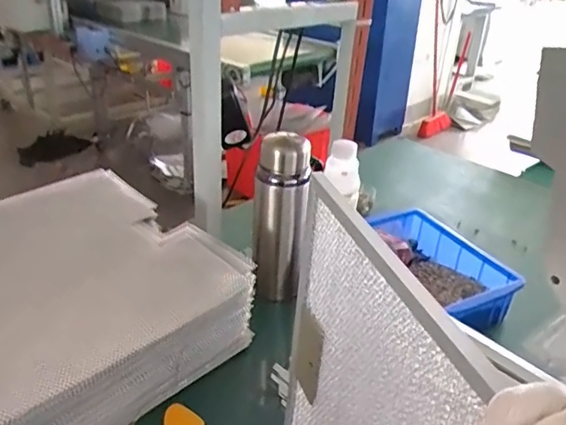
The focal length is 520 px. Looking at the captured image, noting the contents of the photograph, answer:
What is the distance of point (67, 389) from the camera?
45.7cm

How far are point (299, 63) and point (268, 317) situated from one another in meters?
1.80

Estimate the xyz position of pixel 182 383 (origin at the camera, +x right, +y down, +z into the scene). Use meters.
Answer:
(-0.118, 0.200, 0.607)

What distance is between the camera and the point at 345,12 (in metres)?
0.86

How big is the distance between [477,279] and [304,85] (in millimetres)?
1852

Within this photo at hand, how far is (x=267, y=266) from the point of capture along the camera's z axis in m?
0.77

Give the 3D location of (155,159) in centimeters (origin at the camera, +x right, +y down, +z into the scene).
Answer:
(-66.5, -27.7, 270.7)

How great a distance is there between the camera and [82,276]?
0.79m

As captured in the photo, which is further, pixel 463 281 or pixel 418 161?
pixel 418 161

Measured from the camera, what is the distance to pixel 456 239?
2.739 ft

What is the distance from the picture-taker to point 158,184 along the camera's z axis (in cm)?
274.5

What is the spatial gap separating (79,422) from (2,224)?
30.7cm

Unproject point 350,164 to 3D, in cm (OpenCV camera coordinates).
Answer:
(10.9, -7.8, 83.4)

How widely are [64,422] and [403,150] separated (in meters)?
1.11

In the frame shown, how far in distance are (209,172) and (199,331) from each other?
26.4cm

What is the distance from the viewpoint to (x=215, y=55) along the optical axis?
2.327 ft

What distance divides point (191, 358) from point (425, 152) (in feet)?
3.01

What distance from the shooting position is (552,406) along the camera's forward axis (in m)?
0.20

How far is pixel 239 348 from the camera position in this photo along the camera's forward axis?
675 mm

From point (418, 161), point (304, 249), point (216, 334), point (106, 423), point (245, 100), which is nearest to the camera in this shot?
point (304, 249)

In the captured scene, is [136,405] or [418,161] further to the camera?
[418,161]

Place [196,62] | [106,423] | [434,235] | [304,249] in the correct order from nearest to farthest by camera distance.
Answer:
[304,249] → [106,423] → [196,62] → [434,235]

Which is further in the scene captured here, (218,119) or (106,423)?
(218,119)
